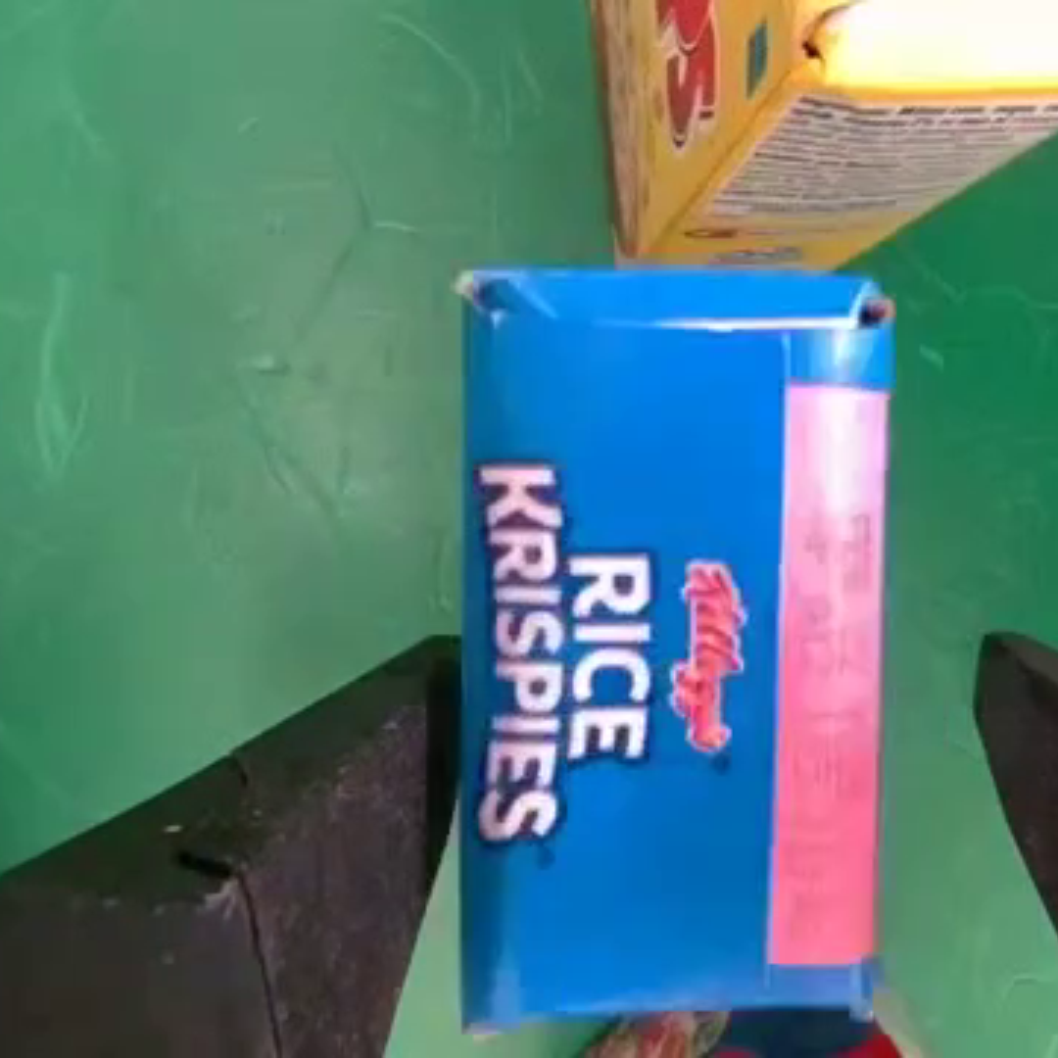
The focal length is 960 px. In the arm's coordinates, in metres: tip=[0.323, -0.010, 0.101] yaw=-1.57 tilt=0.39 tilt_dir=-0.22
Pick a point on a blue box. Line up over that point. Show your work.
Blue box: pixel (668, 636)
Going straight down, the gripper lands at: (748, 684)
Error right in the picture ~ -0.011 m
Error up in the picture ~ 0.007 m
Picture right, in the arm's axes = (cos(yaw), sin(yaw)) = (cos(-1.57), sin(-1.57)) = (0.001, -1.000)
Picture up, in the arm's axes = (-sin(yaw), cos(yaw)) = (1.000, 0.001)
Move = error right * picture right + error up * picture up = -0.011 * (0.001, -1.000) + 0.007 * (1.000, 0.001) = (0.007, 0.011) m
Goal = tip + move = (0.323, -0.010) + (0.007, 0.011) = (0.330, 0.001) m
Distance to move = sqrt(0.007**2 + 0.011**2) = 0.013 m
Lined up already (within 0.02 m)? 0.013 < 0.02, so yes
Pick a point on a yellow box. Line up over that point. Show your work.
Yellow box: pixel (853, 107)
Going straight down, the gripper lands at: (748, 684)
Error right in the picture ~ 0.008 m
Error up in the picture ~ 0.060 m
Picture right, in the arm's axes = (cos(yaw), sin(yaw)) = (cos(-1.57), sin(-1.57)) = (0.001, -1.000)
Picture up, in the arm's axes = (-sin(yaw), cos(yaw)) = (1.000, 0.001)
Move = error right * picture right + error up * picture up = 0.008 * (0.001, -1.000) + 0.060 * (1.000, 0.001) = (0.060, -0.008) m
Goal = tip + move = (0.323, -0.010) + (0.060, -0.008) = (0.383, -0.018) m
Distance to move = sqrt(0.060**2 + (-0.008)**2) = 0.061 m
Lined up already (within 0.02 m)? 0.061 >= 0.02, so no
